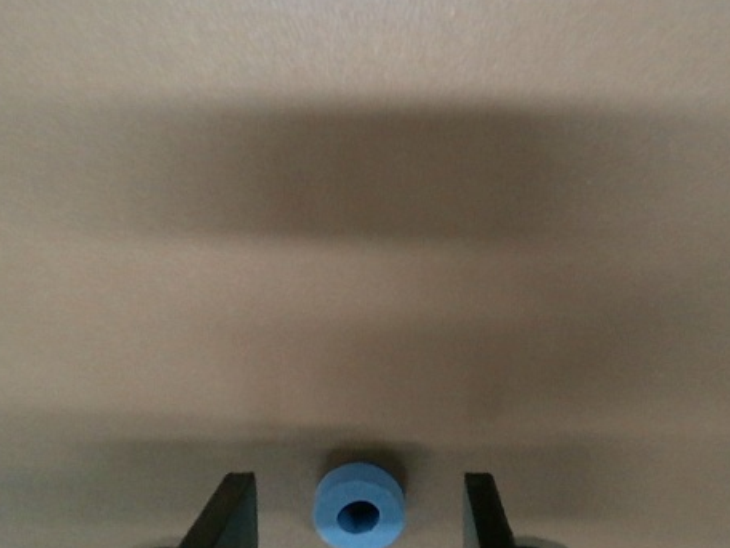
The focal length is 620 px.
Seen from the camera, the point at x=433, y=164 lies at a depth of 14.4 centimetres.
Looking through the camera, the point at x=477, y=132 is about 14.1 centimetres away.
In camera coordinates, the point at x=685, y=39 has a depth of 13.3 centimetres.
Of the point at x=93, y=37 and the point at x=681, y=335, the more distant from the viewpoint is the point at x=681, y=335.
The distance from the camera to the point at x=466, y=278 is 15.3 centimetres.
The actual distance between the point at x=433, y=164 and the point at x=681, y=335 is close to 8.0 centimetres.
The point at x=167, y=229 has a depth from the camera of 15.0 centimetres.
